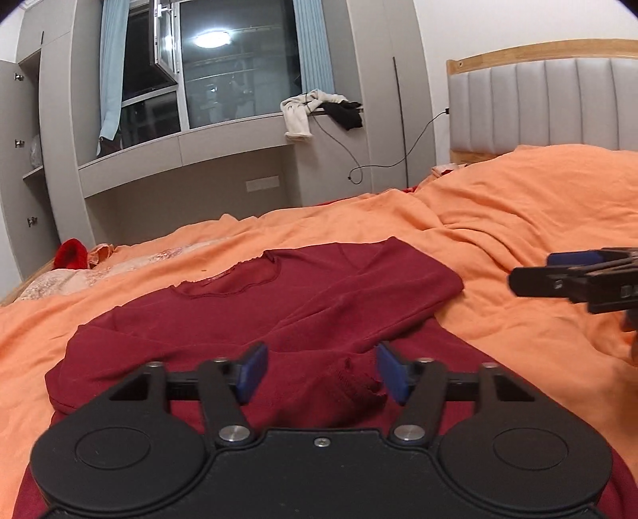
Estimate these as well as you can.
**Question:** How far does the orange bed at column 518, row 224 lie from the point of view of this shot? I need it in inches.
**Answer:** 15.8 in

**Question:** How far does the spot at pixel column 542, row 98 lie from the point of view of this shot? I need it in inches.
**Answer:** 30.7 in

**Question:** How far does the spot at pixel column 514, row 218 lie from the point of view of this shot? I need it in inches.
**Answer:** 16.3 in

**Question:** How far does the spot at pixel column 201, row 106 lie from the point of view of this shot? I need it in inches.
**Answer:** 81.1 in

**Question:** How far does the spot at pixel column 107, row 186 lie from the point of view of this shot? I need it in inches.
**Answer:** 54.5 in

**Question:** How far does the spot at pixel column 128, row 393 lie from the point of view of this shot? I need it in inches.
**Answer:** 3.0 in

